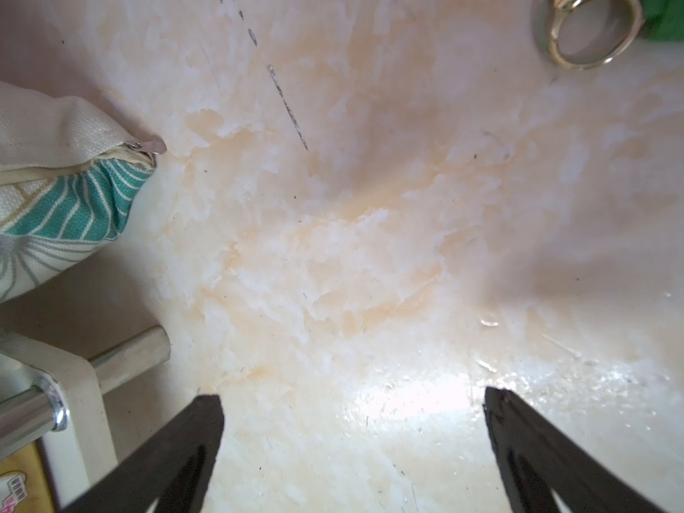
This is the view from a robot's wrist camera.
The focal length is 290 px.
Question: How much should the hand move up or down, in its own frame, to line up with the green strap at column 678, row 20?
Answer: 10.7 centimetres up

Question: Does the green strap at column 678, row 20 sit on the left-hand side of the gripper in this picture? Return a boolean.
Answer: False

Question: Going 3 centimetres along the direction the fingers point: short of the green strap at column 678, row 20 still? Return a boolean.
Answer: True

